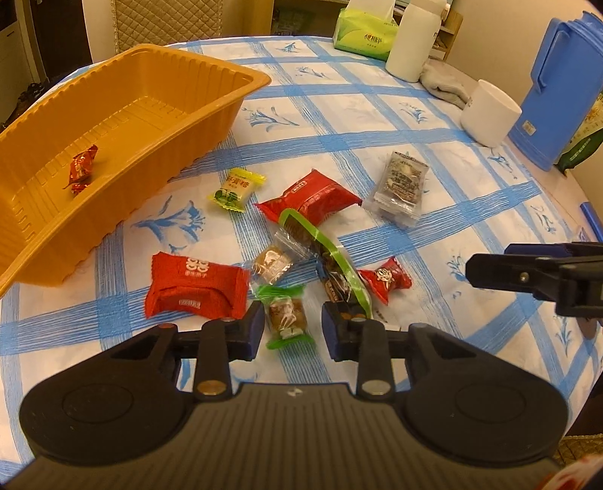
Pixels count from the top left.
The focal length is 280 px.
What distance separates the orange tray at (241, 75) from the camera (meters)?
0.221 m
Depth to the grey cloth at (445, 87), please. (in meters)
0.391 m
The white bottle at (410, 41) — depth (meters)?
0.363 m
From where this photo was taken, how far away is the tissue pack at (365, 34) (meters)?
0.420 m
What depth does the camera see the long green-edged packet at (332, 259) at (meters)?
0.168 m
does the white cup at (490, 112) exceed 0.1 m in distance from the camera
yes
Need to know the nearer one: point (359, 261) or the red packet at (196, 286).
the red packet at (196, 286)
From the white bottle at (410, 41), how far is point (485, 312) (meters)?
0.435 m
